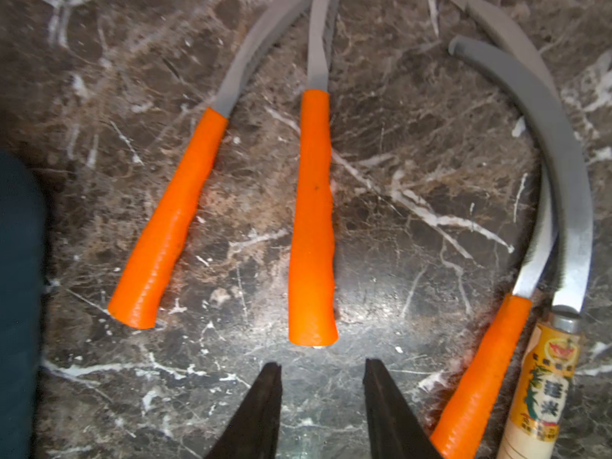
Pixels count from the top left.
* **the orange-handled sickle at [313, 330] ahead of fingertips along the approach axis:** 5 cm
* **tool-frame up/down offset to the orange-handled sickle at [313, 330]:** 3 cm down
